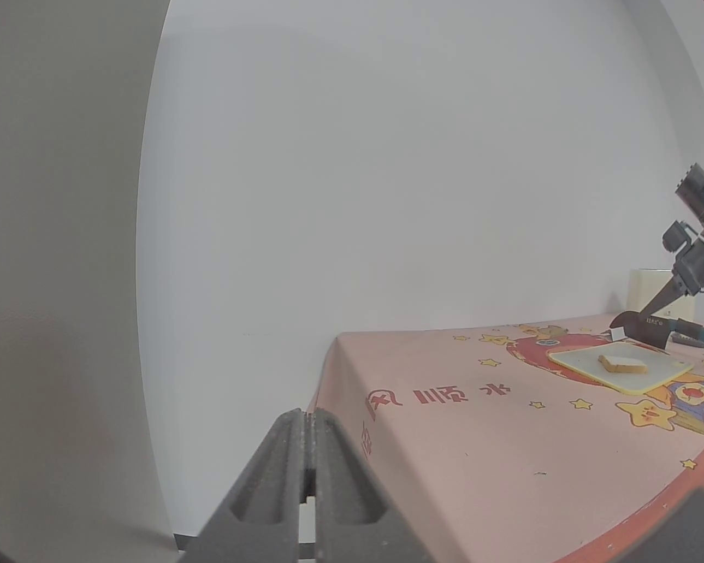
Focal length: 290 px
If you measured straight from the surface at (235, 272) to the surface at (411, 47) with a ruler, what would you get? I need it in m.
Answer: approx 0.761 metres
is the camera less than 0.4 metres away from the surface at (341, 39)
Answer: no
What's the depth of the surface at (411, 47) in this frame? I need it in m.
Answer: That's 0.641 metres.
